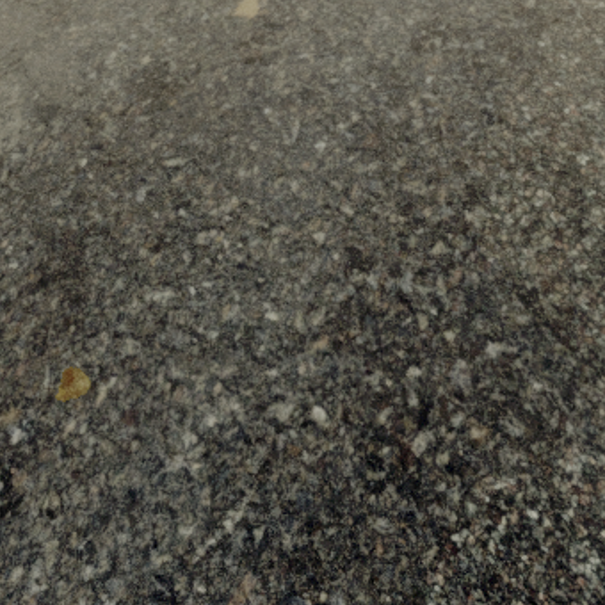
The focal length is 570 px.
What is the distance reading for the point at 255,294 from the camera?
3080mm

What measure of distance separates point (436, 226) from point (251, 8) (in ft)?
7.55

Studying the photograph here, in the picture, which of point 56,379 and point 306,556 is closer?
point 306,556

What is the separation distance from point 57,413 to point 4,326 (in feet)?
1.98

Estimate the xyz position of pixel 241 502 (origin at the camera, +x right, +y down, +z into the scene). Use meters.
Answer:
(-0.29, 0.85, 2.65)

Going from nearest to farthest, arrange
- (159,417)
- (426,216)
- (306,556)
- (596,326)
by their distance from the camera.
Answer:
(306,556) → (159,417) → (596,326) → (426,216)

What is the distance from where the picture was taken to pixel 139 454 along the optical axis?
2706mm

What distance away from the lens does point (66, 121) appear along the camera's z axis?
3.60 metres

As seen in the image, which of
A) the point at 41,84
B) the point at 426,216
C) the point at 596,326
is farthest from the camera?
the point at 41,84

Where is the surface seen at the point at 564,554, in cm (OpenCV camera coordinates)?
(101, 96, 269)

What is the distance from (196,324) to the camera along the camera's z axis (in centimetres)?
299

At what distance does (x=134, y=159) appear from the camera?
345 centimetres

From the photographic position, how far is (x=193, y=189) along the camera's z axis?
132 inches

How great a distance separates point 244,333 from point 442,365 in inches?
37.9

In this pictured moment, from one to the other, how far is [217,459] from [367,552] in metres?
0.71

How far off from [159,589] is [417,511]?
3.68 feet

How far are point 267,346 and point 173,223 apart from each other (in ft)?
3.05

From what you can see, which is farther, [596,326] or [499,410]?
[596,326]

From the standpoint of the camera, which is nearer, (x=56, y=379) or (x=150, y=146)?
(x=56, y=379)

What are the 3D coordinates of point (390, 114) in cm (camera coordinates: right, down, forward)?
(56, -122, 366)

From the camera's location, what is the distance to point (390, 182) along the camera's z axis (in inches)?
135

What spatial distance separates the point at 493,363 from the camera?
301 centimetres

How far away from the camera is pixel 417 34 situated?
4003mm
